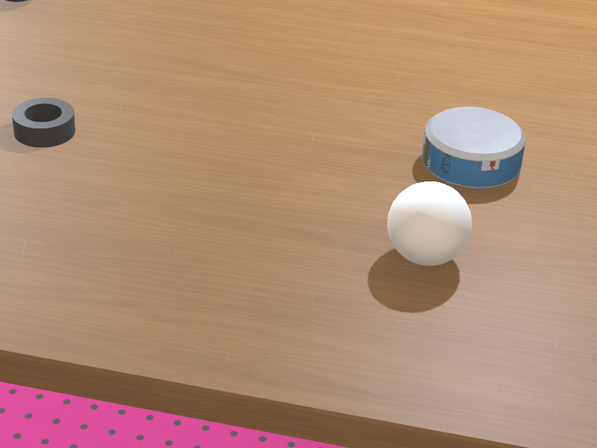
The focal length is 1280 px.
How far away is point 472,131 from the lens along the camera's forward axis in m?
1.075

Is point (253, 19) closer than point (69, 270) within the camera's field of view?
No

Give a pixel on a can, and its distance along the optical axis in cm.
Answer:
(473, 147), 105.3 cm

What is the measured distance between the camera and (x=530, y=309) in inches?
36.90

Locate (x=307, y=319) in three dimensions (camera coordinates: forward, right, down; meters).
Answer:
(0.917, 0.006, 0.069)

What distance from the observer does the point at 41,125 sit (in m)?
1.084

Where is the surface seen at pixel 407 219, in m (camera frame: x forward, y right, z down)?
(0.940, 0.081, -0.004)

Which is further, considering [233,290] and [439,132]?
[439,132]

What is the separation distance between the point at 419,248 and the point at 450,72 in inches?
13.32

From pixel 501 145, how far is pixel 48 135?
381 mm

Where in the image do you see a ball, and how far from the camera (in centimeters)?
(429, 223), 93.4 centimeters

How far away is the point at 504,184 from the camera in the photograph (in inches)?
42.01

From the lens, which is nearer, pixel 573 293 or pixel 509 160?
pixel 573 293

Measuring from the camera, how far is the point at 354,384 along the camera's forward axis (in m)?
0.863

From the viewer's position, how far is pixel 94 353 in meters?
0.877

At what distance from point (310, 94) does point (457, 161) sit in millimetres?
194

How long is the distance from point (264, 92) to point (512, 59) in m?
0.258

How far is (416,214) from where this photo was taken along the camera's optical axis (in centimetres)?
93.7

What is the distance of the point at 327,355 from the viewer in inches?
34.86
